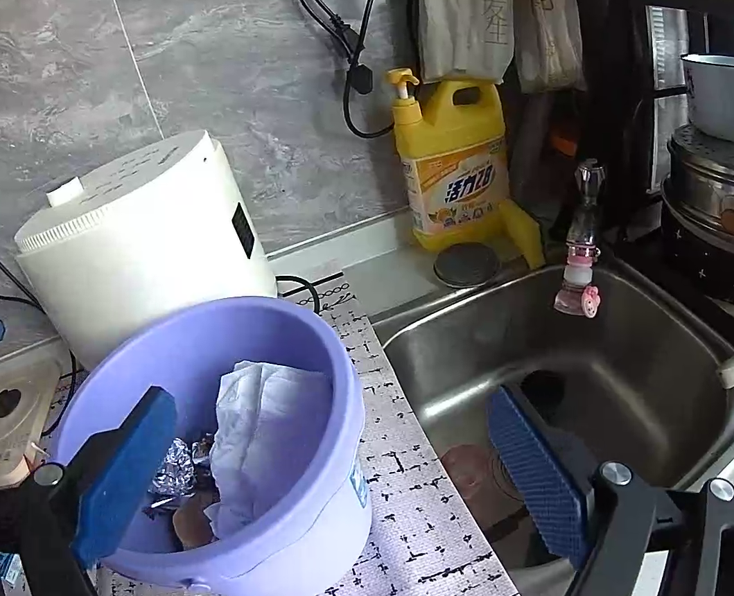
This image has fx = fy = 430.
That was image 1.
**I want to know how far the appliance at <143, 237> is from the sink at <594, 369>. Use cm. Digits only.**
55.3

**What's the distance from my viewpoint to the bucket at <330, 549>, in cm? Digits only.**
22.5

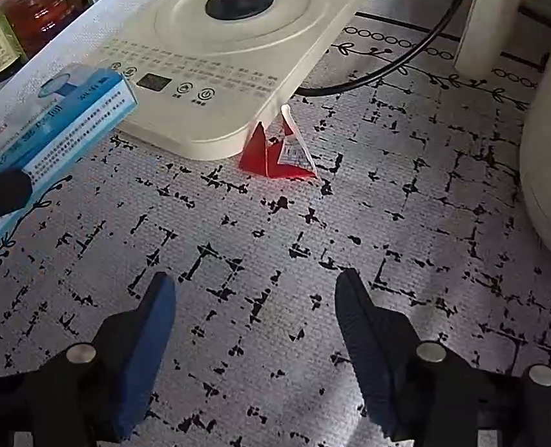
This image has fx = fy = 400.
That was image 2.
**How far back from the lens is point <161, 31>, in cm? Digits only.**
28.1

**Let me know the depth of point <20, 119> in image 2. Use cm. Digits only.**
17.4

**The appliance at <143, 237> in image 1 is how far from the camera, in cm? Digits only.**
27.0

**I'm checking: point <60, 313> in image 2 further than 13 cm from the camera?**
Yes

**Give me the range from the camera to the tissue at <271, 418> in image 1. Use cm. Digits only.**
26.3

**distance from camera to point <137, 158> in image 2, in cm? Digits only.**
25.1

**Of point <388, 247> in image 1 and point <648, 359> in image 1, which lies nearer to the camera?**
point <648, 359> in image 1

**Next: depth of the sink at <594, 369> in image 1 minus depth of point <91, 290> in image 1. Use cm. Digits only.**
24.4

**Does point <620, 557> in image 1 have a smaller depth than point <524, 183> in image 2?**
Yes

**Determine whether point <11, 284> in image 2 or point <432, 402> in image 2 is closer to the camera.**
point <432, 402> in image 2

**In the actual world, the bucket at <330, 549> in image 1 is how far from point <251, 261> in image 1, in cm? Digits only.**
25.8

